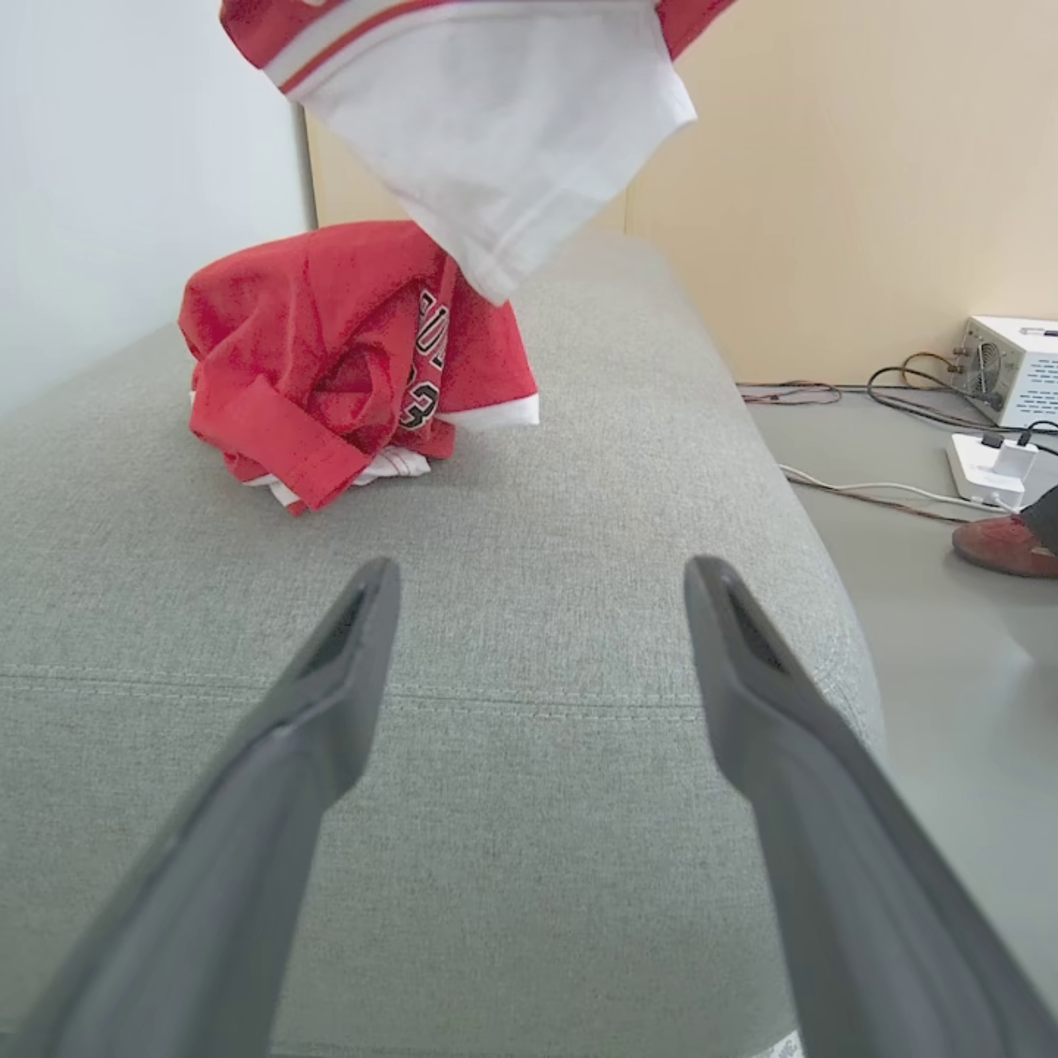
Give the depth of the garment at pixel 359,357 relative to the camera.
=> Around 309mm.
Is the garment at pixel 359,357 small enough across to fit a 120mm opening? Reply YES or NO.
=> NO
What is the distance between the camera and the clothing at pixel 503,105?
=> The camera is 236mm from the clothing at pixel 503,105.
